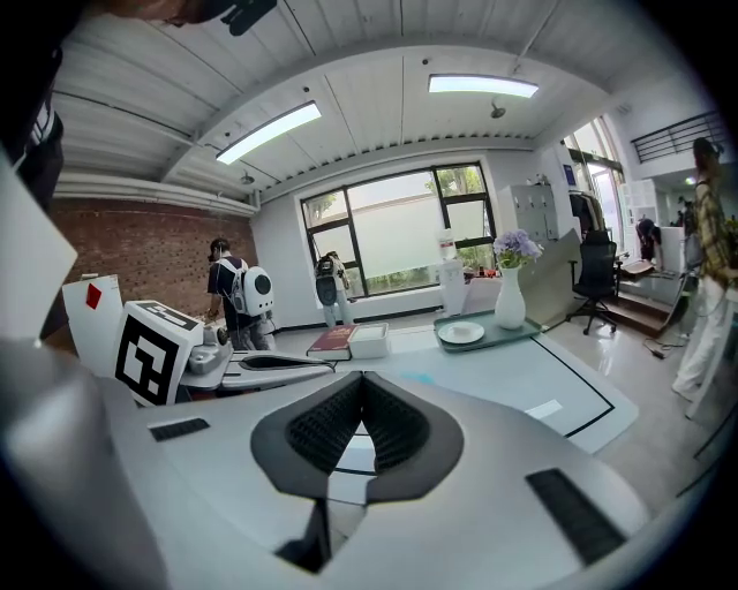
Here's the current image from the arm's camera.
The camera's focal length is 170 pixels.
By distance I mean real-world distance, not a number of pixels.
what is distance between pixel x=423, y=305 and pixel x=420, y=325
1.6 feet
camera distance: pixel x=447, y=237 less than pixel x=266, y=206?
yes
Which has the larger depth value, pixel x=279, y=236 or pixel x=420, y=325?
pixel x=279, y=236
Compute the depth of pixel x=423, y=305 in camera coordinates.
9.6 feet
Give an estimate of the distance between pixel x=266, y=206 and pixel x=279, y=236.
2.3 feet
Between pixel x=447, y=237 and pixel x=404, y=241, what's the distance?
2.9 feet
